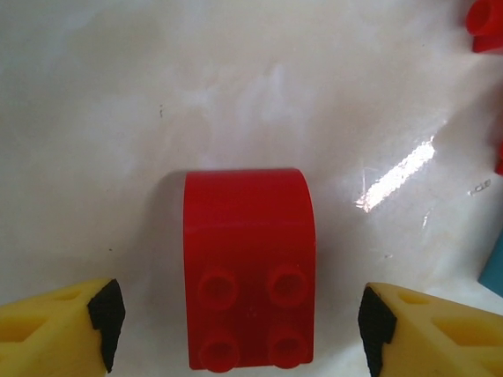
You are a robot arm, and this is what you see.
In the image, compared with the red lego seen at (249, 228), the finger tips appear lower.
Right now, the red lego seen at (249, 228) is 2.3 cm from the gripper tips.
